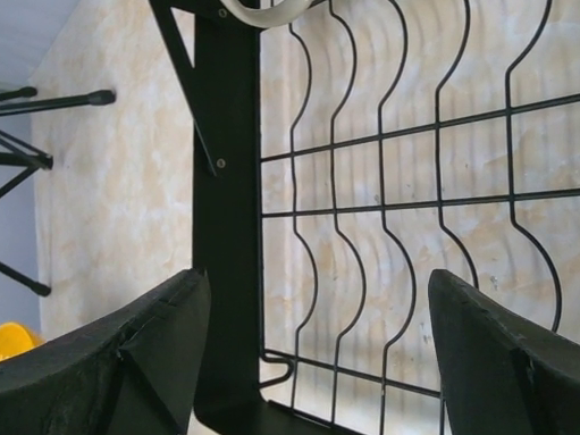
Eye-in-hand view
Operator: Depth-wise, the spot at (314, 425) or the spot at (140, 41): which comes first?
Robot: The spot at (314, 425) is in front.
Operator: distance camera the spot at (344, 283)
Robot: Its depth is about 306 mm.
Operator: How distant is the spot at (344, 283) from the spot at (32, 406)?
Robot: approx 254 mm
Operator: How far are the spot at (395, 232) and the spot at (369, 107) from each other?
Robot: They're about 77 mm apart.
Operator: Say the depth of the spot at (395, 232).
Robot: The camera is 275 mm from the spot at (395, 232).
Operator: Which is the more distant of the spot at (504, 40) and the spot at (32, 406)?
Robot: The spot at (504, 40), it's more distant.
